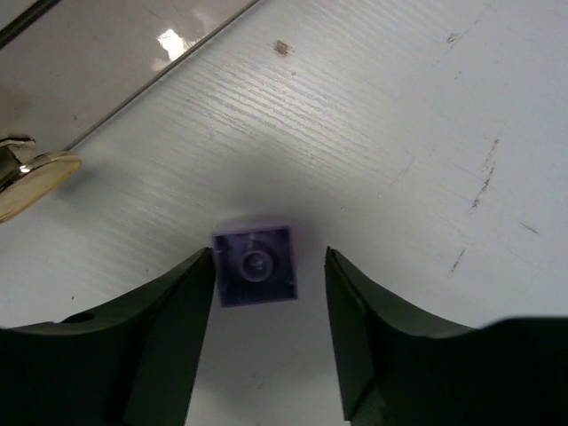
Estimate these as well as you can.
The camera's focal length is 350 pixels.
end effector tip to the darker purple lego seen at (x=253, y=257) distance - 1 centimetre
